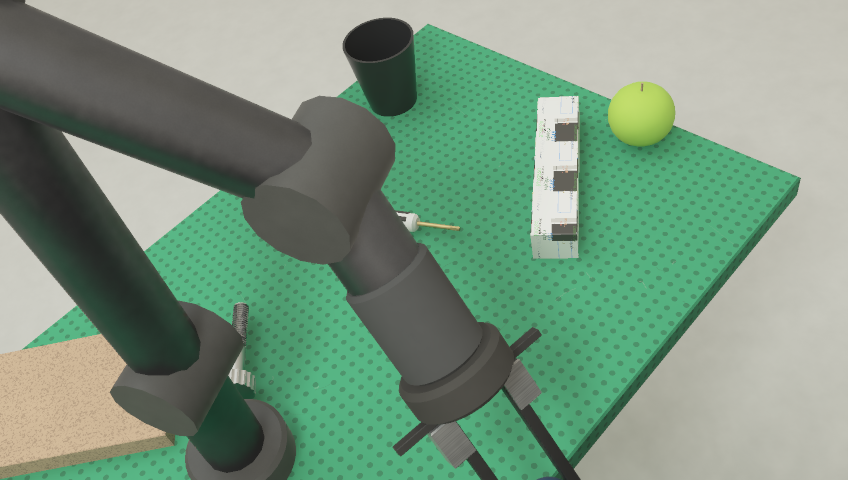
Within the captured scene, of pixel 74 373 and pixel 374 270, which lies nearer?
pixel 374 270

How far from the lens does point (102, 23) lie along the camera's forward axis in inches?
107.70

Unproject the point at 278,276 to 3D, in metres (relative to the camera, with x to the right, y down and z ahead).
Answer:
(-0.154, 0.039, 0.904)

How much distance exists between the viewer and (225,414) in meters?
0.672

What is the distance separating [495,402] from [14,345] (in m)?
1.519

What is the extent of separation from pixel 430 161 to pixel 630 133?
22.5cm

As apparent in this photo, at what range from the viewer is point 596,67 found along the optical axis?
7.167 feet

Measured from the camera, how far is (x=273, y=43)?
2.500 m

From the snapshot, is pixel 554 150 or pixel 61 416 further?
pixel 554 150

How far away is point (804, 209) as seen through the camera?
178.2 centimetres

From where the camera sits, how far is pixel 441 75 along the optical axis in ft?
3.522

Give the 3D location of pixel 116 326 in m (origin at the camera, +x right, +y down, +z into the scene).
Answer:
(-0.202, 0.057, 0.561)

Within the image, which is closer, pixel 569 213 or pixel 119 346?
pixel 119 346

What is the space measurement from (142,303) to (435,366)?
0.646ft

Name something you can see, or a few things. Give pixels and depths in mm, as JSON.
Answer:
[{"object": "cup", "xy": [390, 74], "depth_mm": 980}]

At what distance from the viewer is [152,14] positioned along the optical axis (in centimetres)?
271.8

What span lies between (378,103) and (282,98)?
136.2cm

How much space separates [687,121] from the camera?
2005mm
